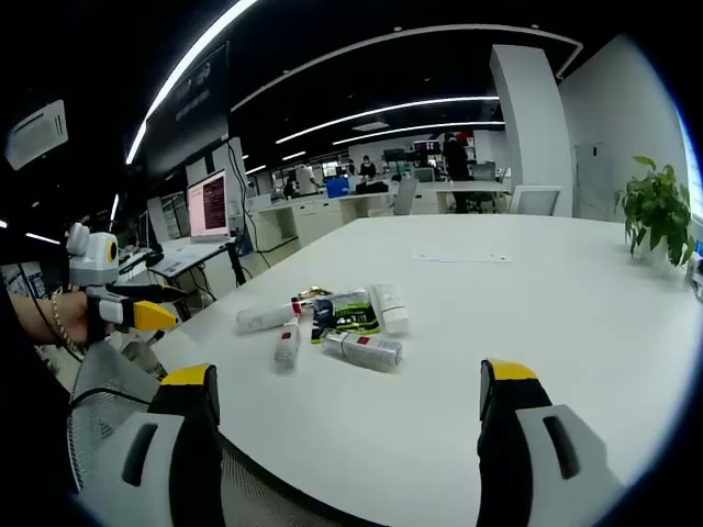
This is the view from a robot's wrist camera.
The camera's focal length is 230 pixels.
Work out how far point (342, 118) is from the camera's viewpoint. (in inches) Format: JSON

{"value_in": 180.5}

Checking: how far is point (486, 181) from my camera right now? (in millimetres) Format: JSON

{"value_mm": 2953}

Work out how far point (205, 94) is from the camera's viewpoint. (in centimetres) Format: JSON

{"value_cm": 46.3}

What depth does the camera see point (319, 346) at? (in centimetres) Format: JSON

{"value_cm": 36.2}

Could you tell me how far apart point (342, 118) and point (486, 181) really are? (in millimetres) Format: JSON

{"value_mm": 3484}

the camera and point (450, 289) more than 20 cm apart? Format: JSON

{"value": true}

